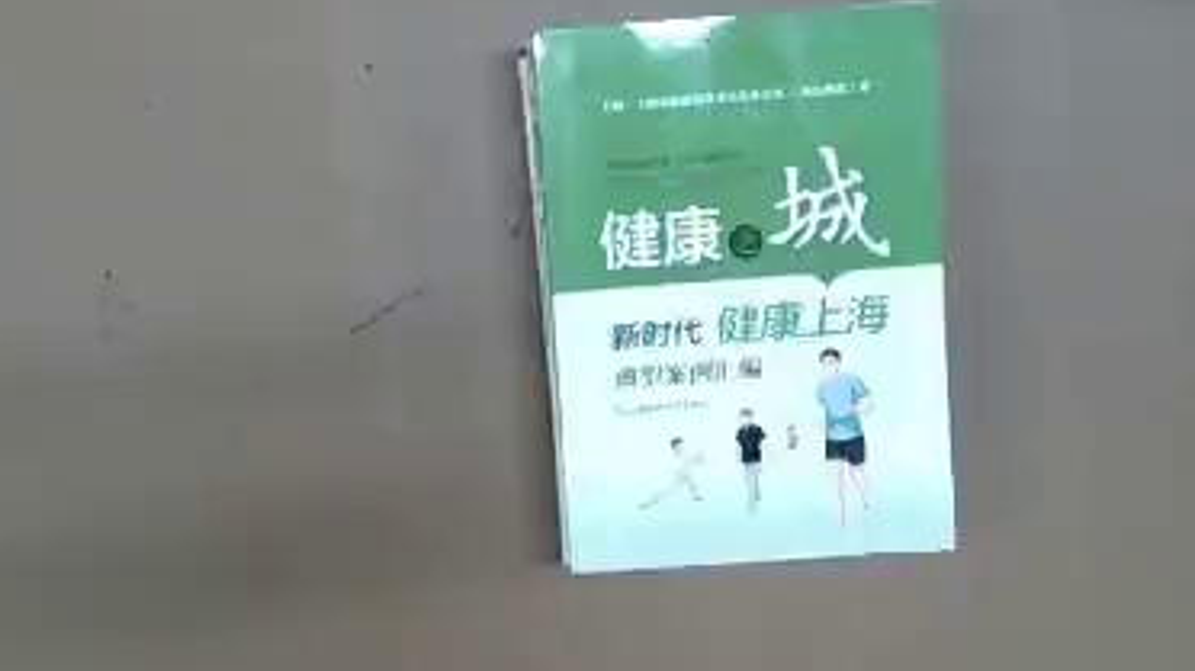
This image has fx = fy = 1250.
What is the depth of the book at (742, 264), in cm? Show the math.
True size ≈ 23.8 cm
Edge pixels: (727, 18), (762, 559)
Size in the image = √((762 − 727)² + (559 − 18)²) = 542 px
Distance = focal length × true size ÷ size in the image = 1250 × 23.8 ÷ 542 = 54.9 cm
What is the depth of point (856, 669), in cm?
60.7
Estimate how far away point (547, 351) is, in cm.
55.2
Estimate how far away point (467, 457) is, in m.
0.593
